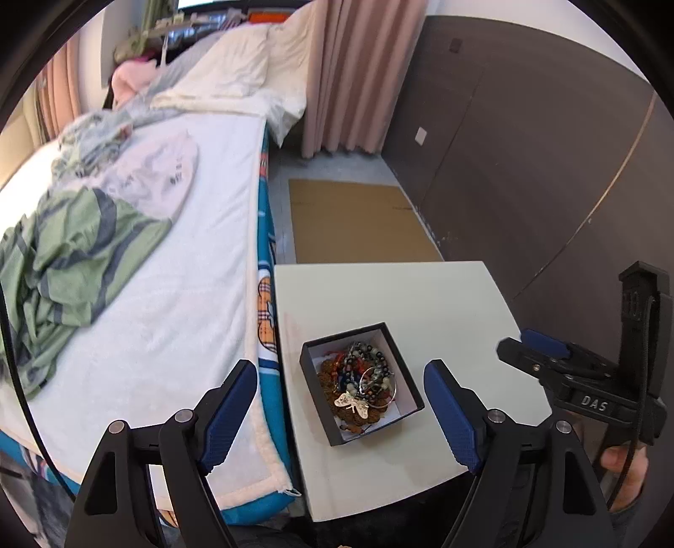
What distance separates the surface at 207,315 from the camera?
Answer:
32.3 cm
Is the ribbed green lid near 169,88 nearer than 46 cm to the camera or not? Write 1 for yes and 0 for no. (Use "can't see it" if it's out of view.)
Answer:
can't see it
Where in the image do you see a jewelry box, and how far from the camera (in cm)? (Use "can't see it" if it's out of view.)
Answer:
403,384, 28.5 cm
